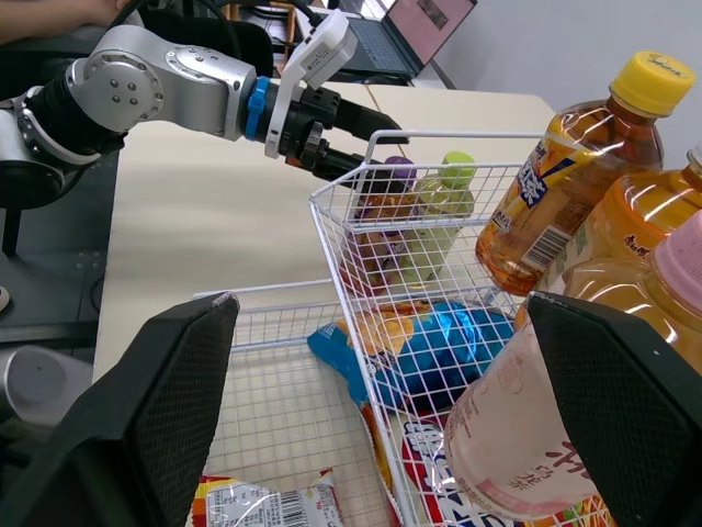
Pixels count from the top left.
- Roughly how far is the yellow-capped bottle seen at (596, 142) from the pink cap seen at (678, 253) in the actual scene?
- 4.8 inches
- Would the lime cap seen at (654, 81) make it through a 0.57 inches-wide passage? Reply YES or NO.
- NO
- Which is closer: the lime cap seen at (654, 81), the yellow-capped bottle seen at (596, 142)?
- the lime cap
